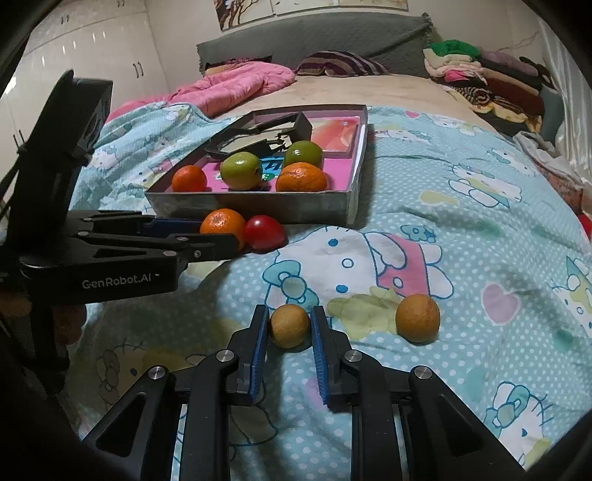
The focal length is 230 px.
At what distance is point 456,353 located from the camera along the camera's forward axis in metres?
0.09

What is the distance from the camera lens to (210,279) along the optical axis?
0.492 ft

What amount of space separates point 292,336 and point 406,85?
1.13 m

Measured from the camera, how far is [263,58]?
1.48 meters

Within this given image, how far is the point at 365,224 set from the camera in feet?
0.54

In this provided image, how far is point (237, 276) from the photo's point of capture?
150 millimetres

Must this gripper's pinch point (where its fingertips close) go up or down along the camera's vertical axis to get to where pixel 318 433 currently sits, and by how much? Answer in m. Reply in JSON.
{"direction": "down", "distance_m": 0.044}

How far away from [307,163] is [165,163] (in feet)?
0.93

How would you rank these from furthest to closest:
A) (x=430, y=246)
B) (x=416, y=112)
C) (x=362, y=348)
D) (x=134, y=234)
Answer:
(x=416, y=112) → (x=134, y=234) → (x=430, y=246) → (x=362, y=348)

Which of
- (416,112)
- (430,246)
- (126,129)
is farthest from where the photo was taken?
(126,129)

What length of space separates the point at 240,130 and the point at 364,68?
4.261ft

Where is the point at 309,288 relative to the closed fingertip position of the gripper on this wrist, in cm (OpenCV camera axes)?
(0.9, -1.6, 0.4)

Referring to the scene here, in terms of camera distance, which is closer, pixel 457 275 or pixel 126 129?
pixel 457 275

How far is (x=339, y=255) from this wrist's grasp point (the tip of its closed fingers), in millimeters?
47

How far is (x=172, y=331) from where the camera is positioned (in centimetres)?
12.5

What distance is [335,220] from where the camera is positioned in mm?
164

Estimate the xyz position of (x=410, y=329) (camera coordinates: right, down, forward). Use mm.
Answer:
(59, 38, 98)

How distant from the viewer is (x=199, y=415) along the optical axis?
0.05 m

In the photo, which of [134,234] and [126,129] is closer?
[134,234]

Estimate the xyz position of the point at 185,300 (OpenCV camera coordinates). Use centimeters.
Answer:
(-7.2, 3.2, 14.0)

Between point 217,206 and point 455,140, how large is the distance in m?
0.36

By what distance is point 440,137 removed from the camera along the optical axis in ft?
0.90

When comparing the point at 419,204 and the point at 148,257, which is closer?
the point at 148,257

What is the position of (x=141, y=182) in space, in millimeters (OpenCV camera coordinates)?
(-244, -115, 300)

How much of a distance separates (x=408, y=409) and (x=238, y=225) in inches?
6.16

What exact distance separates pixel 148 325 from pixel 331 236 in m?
0.14

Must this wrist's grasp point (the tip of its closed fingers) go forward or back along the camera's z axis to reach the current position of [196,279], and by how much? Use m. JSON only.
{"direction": "forward", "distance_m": 0.024}
